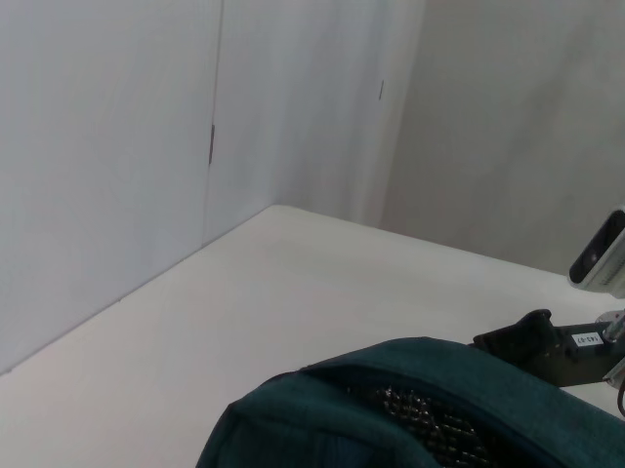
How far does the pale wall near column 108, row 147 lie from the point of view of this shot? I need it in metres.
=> That's 0.480 m.
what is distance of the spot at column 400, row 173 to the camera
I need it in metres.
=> Roughly 1.636 m from the viewpoint.
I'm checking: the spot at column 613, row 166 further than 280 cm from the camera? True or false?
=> false
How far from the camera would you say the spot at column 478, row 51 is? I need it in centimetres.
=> 147.2 cm.
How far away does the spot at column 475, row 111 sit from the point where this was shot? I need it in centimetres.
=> Around 151.8 cm.
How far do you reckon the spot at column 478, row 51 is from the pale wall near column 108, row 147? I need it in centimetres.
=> Around 121.1 cm, point to point.
